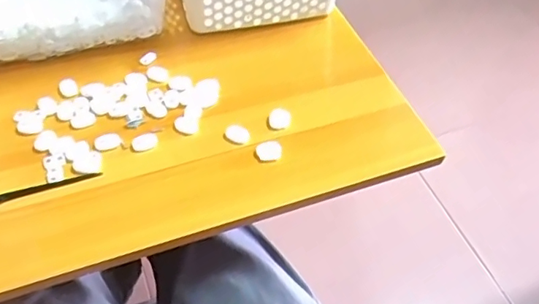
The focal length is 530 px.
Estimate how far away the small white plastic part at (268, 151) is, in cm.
50.1
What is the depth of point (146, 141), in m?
0.505
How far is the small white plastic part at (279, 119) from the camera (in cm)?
53.2
